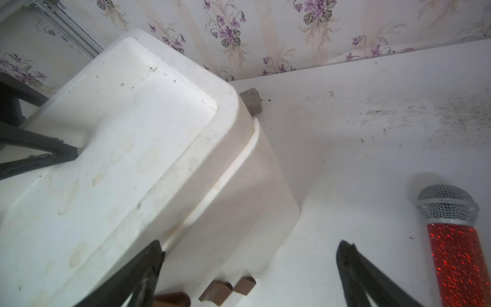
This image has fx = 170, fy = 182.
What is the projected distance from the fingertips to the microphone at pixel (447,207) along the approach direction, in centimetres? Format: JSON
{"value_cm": 9.1}

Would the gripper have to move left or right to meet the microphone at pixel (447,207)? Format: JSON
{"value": "right"}

